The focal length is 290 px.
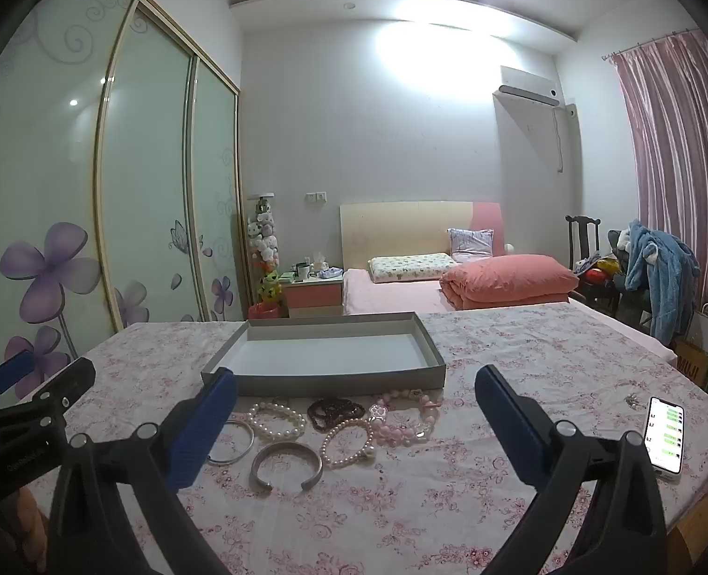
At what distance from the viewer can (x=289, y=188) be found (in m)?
2.382

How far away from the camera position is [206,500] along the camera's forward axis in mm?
180

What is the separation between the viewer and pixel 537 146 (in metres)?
2.295

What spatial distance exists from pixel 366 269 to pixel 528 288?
1443 millimetres

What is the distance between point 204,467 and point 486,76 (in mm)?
3386

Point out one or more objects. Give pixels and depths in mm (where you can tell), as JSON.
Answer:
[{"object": "shallow grey box", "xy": [326, 383], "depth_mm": 341}, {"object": "silver bangle", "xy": [235, 440]}, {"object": "open silver cuff", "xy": [287, 464], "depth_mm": 237}, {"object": "phone", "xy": [665, 432]}, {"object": "dark red bead bracelet", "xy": [336, 411]}, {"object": "bed", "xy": [398, 297], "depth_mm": 1742}]

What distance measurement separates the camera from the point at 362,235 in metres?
2.420

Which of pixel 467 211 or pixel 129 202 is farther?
pixel 467 211

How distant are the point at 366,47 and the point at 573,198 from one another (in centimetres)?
272.7

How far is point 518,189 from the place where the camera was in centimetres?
239.9

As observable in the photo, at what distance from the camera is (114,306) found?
0.848 m

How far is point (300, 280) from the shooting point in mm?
2243

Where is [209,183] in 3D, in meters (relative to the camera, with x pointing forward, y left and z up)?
(1.794, 1.046, 0.754)

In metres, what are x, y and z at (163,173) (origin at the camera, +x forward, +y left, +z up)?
(1.252, 1.064, 0.640)

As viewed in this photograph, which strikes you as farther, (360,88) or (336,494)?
(360,88)

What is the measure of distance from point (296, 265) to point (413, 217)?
3.577 feet

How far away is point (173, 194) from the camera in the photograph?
137.0 centimetres

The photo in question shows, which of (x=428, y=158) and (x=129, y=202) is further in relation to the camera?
(x=428, y=158)
